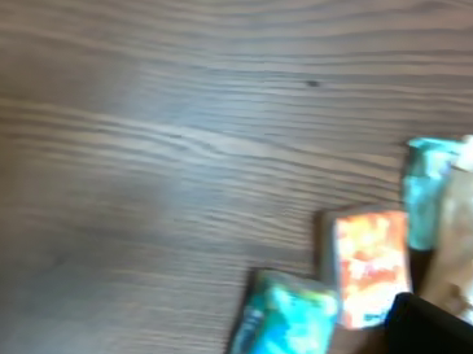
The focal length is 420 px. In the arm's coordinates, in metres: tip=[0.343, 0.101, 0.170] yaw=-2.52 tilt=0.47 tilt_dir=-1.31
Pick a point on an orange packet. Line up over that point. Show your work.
Orange packet: pixel (369, 267)
Where the gripper would land: (133, 208)
Offset right in the image ≈ 0.152 m
Offset up in the image ≈ -0.037 m
Image right, in the arm's axes = (cos(yaw), sin(yaw)) = (cos(-2.52), sin(-2.52)) = (-0.813, -0.582)
Image up, in the arm's axes = (-sin(yaw), cos(yaw)) = (0.582, -0.813)
Move = offset right × image right + offset up × image up = 0.152 × (-0.813, -0.582) + (-0.037) × (0.582, -0.813) = (-0.145, -0.058) m
New position = tip + move = (0.343, 0.101) + (-0.145, -0.058) = (0.198, 0.043) m
Length of the move = √((-0.145)² + (-0.058)²) = 0.156 m
Already lined up (within 0.02 m)? 0.156 ≥ 0.02, so no
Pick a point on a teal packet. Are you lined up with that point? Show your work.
Teal packet: pixel (287, 336)
Where the gripper would land: (133, 208)
Offset right in the image ≈ 0.092 m
Offset up in the image ≈ -0.076 m
Image right, in the arm's axes = (cos(yaw), sin(yaw)) = (cos(-2.52), sin(-2.52)) = (-0.813, -0.582)
Image up, in the arm's axes = (-sin(yaw), cos(yaw)) = (0.582, -0.813)
Move = offset right × image right + offset up × image up = 0.092 × (-0.813, -0.582) + (-0.076) × (0.582, -0.813) = (-0.119, 0.008) m
New position = tip + move = (0.343, 0.101) + (-0.119, 0.008) = (0.224, 0.109) m
Length of the move = √((-0.119)² + 0.008²) = 0.119 m
Lined up (within 0.02 m)? 0.119 ≥ 0.02, so no
